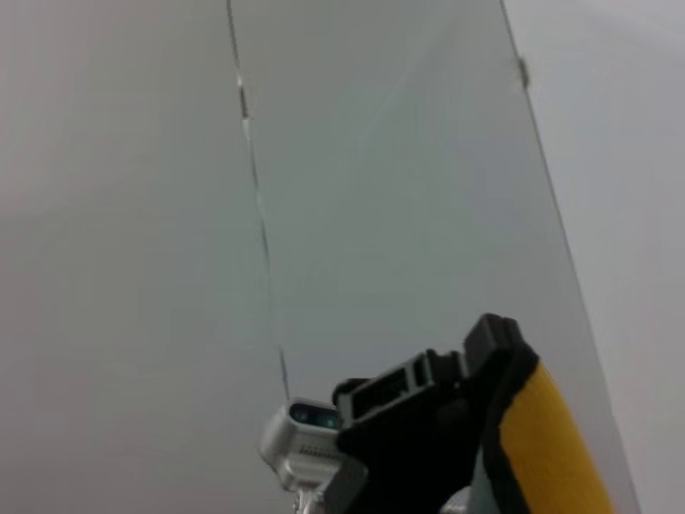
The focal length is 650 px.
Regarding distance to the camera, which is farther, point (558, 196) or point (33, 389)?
point (558, 196)

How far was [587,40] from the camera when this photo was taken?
78.8 cm

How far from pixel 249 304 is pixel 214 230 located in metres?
0.097

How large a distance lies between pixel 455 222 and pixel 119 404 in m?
0.440

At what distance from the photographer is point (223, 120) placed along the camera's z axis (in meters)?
0.792

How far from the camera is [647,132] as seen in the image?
0.714 meters

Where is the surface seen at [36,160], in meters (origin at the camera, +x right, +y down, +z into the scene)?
(-0.357, -0.113, 0.747)

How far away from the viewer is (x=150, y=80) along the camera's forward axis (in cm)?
79.2

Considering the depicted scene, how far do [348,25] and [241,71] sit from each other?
6.20 inches

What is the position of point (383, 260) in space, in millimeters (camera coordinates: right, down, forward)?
(41, 2, 777)

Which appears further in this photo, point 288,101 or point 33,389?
point 288,101

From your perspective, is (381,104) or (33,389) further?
(381,104)

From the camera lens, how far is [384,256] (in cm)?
77.8

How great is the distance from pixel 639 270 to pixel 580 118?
0.203 m

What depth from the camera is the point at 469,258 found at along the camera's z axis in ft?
2.612

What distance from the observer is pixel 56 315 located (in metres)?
0.707

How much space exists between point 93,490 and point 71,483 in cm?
2.4

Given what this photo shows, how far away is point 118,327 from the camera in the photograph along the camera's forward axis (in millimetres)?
713

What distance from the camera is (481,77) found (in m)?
0.868

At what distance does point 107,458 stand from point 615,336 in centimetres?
58.6

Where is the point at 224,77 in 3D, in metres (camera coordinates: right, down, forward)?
(-0.156, -0.225, 0.808)
